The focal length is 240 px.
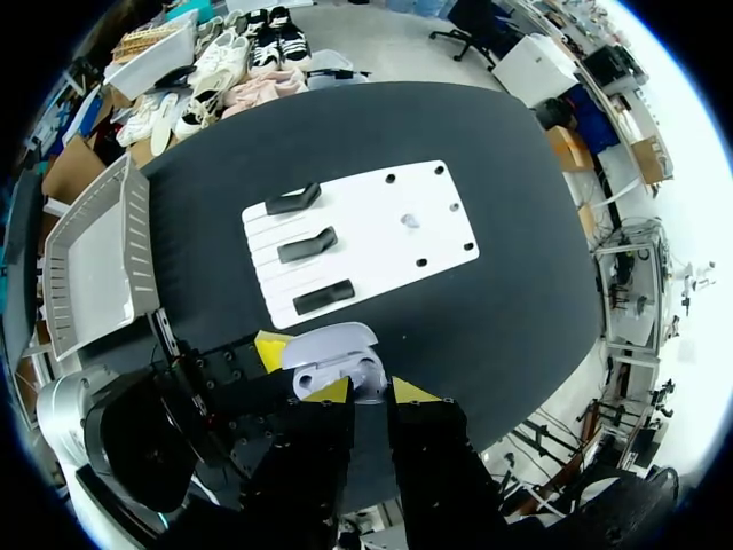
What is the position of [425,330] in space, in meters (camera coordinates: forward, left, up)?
(0.321, -0.074, -0.058)

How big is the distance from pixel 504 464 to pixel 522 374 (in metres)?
1.64

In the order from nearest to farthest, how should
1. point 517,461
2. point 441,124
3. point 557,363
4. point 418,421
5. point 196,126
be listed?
1. point 418,421
2. point 441,124
3. point 557,363
4. point 196,126
5. point 517,461

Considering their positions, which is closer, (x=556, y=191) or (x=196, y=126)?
(x=556, y=191)

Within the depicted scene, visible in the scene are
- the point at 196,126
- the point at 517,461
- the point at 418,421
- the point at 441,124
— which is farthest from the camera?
the point at 517,461

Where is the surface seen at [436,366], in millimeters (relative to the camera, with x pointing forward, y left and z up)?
(325, -93, -112)

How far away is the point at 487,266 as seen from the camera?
1.127 ft

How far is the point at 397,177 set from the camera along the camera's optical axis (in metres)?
0.31

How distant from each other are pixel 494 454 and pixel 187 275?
6.226 feet

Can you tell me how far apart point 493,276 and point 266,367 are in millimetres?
342

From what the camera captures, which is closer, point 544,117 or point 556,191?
point 556,191

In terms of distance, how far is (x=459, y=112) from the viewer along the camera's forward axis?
34.5 cm

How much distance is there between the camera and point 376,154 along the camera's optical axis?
311 millimetres

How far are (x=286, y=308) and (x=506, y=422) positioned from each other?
0.44 meters

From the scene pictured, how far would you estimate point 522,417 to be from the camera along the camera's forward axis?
1.202ft

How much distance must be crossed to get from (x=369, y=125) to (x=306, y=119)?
3.82 inches

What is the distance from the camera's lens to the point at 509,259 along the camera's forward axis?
1.160ft

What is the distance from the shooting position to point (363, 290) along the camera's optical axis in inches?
11.73

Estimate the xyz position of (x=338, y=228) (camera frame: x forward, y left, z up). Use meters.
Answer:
(0.292, 0.041, 0.074)

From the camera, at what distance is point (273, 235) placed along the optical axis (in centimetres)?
27.6

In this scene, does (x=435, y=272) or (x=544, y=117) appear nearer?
(x=435, y=272)

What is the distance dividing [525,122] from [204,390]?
0.71m

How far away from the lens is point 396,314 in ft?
1.03
